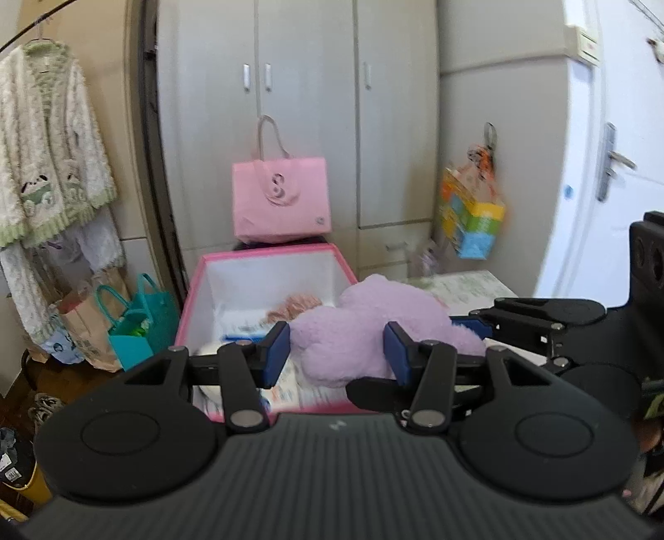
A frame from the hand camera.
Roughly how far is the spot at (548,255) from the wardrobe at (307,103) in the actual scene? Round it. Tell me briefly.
Best guess: 89 centimeters.
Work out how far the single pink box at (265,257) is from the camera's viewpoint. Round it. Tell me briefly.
I'd estimate 45 centimeters.
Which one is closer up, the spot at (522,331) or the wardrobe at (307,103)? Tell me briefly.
Pretty sure it's the spot at (522,331).
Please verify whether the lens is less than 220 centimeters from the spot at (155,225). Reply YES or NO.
YES
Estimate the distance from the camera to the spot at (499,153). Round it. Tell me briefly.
Roughly 82 centimeters from the viewpoint.
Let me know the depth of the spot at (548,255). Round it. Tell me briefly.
I'd say 67 centimeters.
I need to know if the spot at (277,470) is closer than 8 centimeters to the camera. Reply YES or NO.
YES
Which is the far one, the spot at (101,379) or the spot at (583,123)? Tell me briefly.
It's the spot at (101,379).
